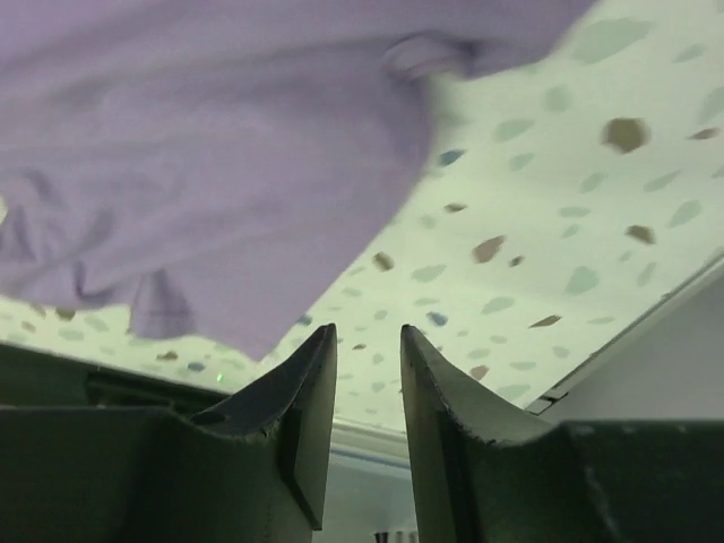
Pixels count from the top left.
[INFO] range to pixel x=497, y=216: 8.5 inches
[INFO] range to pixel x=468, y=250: 9.2 inches
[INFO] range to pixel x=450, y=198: 8.3 inches
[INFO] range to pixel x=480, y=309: 10.5 inches
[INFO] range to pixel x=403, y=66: 6.6 inches
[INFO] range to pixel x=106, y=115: 7.6 inches
